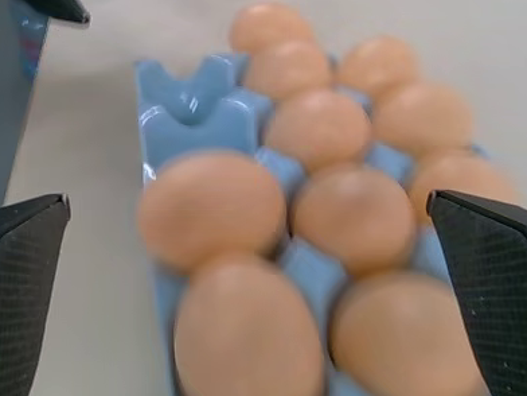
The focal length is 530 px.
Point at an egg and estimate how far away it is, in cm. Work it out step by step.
Position in the image: (249, 358)
Edge pixels: (175, 364), (319, 340)
Apparent span = sqrt((319 - 175)^2 + (364 - 340)^2) = 146 px
True span ≈ 4.0 cm
Depth = focal length * true span / apparent span = 530 * 4.0 / 146 = 14.5 cm
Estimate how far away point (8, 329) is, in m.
0.074
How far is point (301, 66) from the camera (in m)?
0.251
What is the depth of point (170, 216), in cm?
16.9
